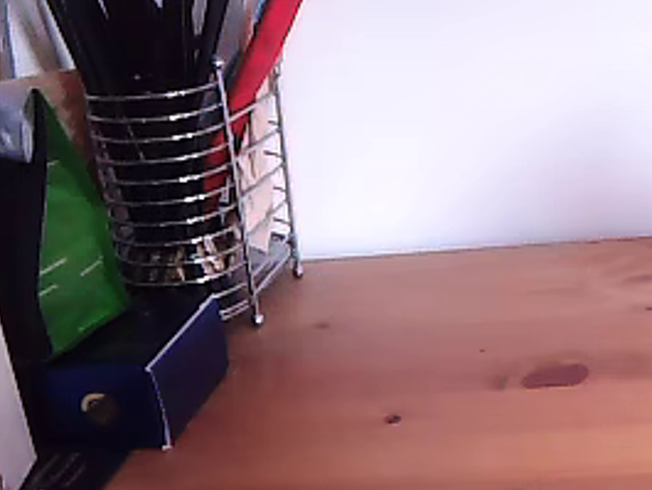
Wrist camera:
Which one is more distant from the lens: the blue box near <134, 375> or point <604, 3>? Tell me briefly.
Probably point <604, 3>.
What is the distance between the camera and point <567, 405>? Tell me briefly.
It's about 0.562 metres away.
How far is point <291, 321> from where the picture was taken? Tell me briefly.
Depth: 0.742 metres.
I'm trying to figure out if point <584, 20> or point <200, 476> is closer to the camera. Which? Tell me briefly.
Looks like point <200, 476>.
How far is point <116, 99> from where the picture was taken? Tell me briefly.
I'd estimate 0.676 metres.
